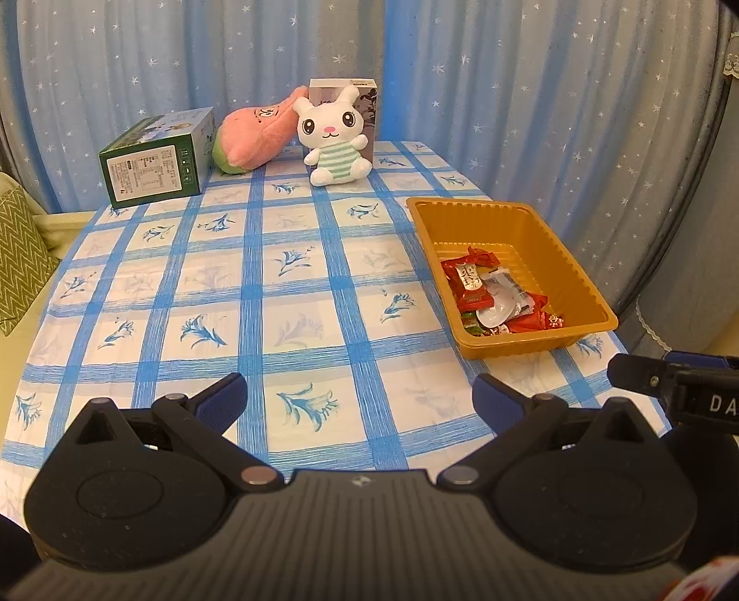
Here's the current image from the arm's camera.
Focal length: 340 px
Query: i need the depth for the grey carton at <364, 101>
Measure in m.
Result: 0.613 m
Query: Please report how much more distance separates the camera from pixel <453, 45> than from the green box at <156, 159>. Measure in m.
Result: 0.157 m
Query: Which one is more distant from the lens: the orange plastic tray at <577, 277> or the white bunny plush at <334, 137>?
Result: the white bunny plush
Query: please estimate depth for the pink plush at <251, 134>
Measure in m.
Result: 0.614 m
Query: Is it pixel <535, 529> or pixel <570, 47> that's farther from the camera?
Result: pixel <570, 47>
